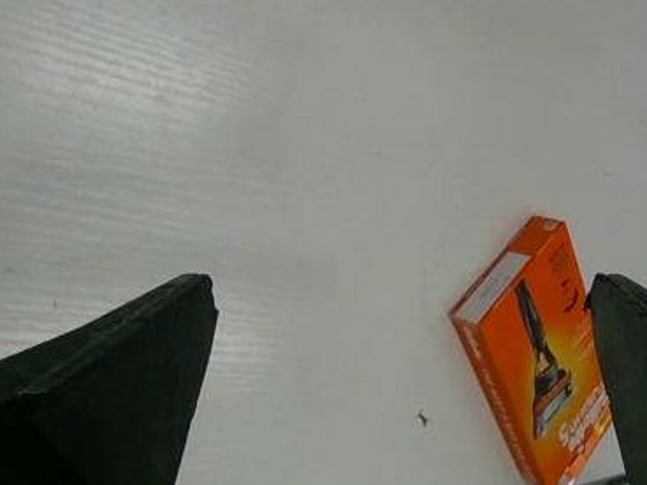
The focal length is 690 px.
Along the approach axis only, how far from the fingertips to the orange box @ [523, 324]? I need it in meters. The approach-axis offset between the TCP and the orange box @ [523, 324] is 0.13 meters.
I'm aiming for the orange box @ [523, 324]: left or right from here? In this image, the orange box @ [523, 324] sits on the gripper's right.
